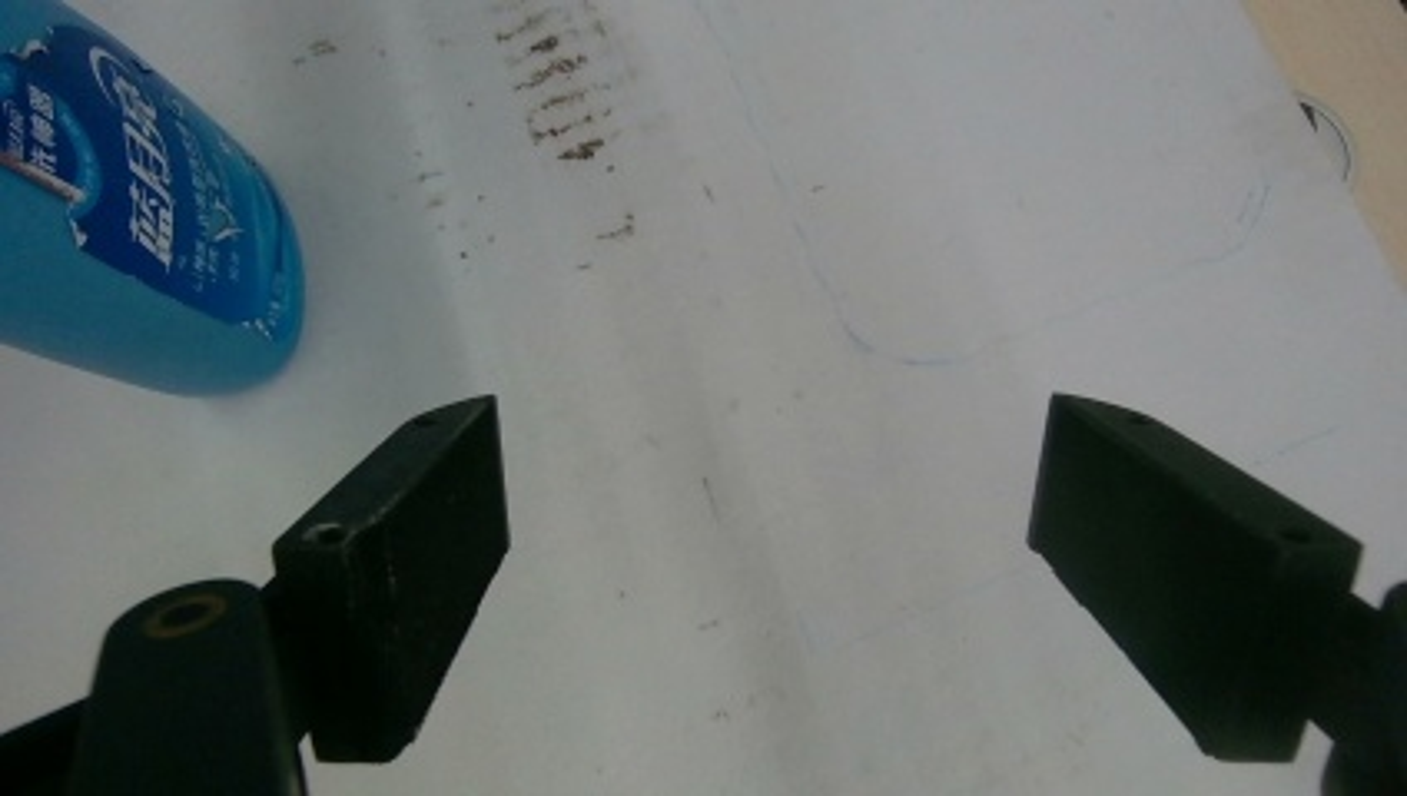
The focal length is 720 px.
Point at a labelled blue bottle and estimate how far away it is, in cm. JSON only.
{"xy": [147, 240], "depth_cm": 16.8}
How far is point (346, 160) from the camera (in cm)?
25.2
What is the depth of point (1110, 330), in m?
0.253
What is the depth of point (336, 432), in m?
0.235
